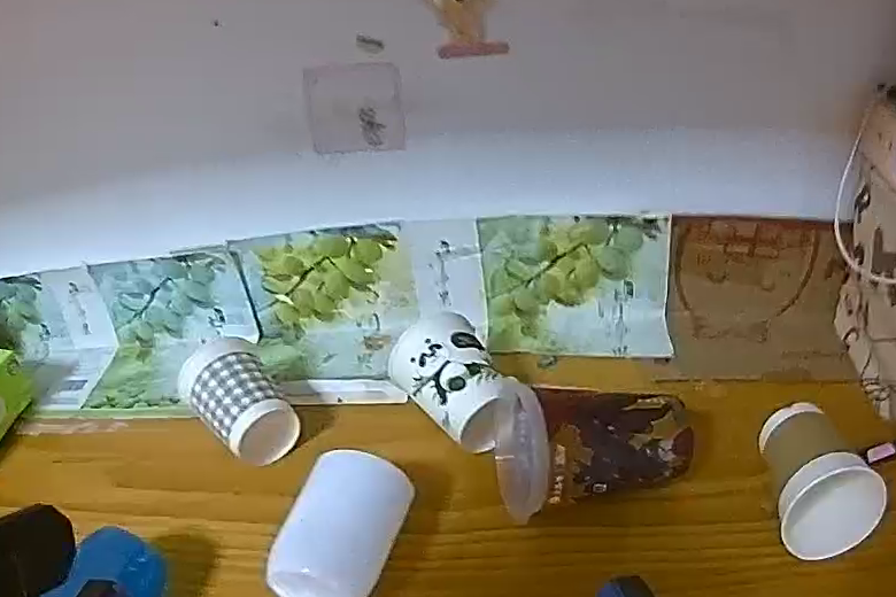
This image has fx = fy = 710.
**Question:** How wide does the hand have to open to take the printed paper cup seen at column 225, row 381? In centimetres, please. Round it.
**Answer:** Roughly 6 centimetres

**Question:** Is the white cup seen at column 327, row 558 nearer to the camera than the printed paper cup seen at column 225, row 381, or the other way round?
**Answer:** The white cup

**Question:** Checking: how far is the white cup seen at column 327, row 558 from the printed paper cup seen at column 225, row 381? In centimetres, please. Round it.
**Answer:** Roughly 18 centimetres

